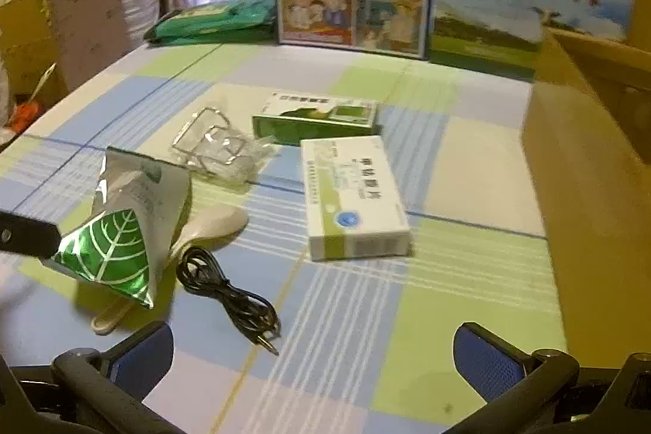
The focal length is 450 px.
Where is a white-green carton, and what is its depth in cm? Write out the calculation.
Position in the image: (351, 199)
Opposite edges: (305, 201), (398, 193)
Size in pixels = sqrt((398 - 305)^2 + (201 - 193)^2) = 93 px
True size ≈ 7.0 cm
Distance from the camera = focal length * true size / size in pixels = 450 * 7.0 / 93 = 33.9 cm
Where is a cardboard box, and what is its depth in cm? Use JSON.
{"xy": [631, 253], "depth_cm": 18.0}
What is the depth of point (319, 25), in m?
0.595
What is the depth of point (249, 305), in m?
0.278
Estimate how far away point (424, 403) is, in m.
0.230
